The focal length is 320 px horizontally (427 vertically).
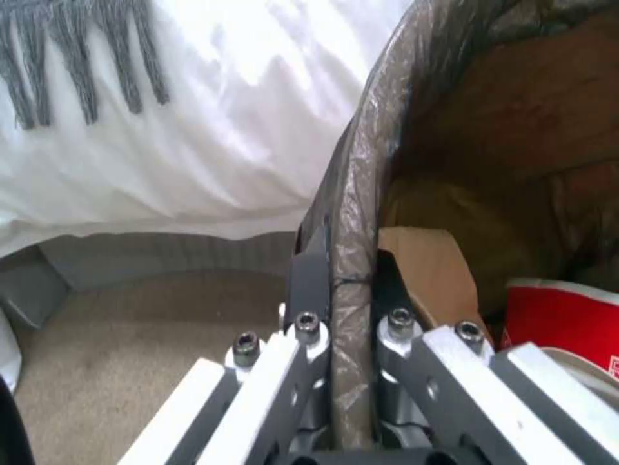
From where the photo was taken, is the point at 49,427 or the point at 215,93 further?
the point at 49,427

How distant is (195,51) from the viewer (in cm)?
35.0

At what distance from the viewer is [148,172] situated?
423 millimetres

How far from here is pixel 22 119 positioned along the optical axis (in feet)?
1.27

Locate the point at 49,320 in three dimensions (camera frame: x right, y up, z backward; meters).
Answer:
(-0.564, -0.141, -0.678)

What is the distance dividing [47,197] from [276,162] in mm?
345

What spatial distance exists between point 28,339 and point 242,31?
2.258 feet

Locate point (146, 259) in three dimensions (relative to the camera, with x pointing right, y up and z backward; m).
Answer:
(-0.361, -0.043, -0.698)

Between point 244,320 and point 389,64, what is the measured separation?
0.61 m

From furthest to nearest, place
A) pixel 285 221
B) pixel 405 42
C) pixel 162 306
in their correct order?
pixel 162 306
pixel 285 221
pixel 405 42

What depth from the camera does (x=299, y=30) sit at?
33.4 centimetres

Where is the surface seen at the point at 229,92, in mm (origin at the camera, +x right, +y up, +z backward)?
(-91, 123, -365)

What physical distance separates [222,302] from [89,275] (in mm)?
298

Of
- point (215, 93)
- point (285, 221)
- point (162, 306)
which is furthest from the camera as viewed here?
point (162, 306)

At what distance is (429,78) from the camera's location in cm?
13.6

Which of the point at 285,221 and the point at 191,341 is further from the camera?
the point at 191,341

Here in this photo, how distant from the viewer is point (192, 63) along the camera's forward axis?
0.35 metres

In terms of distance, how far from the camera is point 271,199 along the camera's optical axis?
436mm

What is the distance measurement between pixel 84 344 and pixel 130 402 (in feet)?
0.54

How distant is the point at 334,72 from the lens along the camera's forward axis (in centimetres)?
34.8

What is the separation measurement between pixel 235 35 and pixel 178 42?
64mm

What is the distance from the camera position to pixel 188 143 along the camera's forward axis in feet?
1.30

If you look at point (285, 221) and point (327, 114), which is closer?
point (327, 114)
